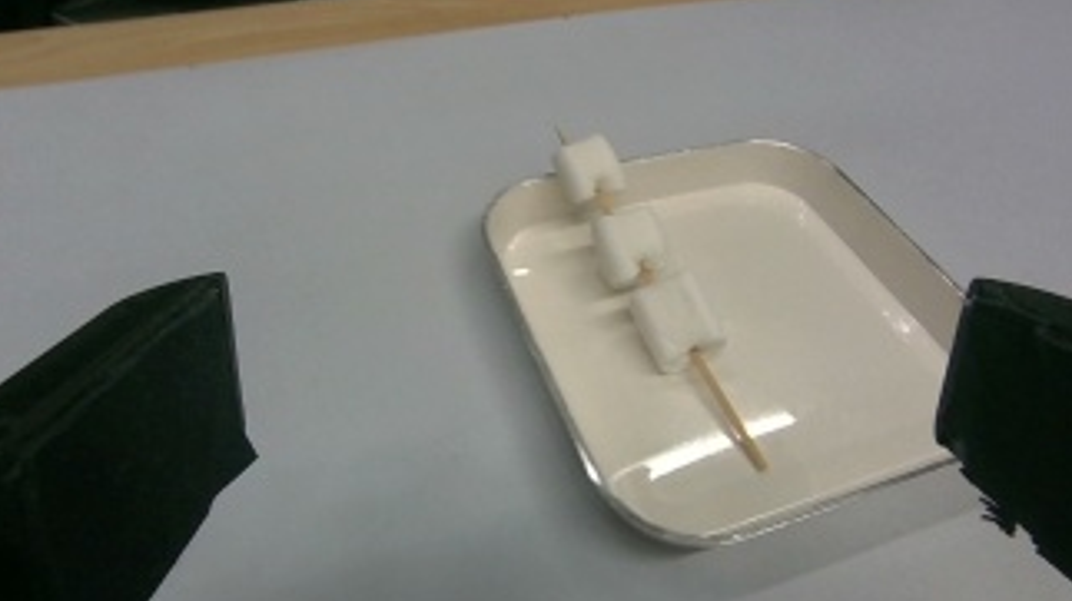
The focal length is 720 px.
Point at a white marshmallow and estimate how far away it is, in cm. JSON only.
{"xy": [668, 310], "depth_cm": 24.2}
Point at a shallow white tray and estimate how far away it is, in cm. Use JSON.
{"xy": [831, 297], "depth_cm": 26.7}
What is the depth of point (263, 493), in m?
0.20
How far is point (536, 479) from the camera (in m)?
0.21
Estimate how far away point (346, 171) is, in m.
0.30
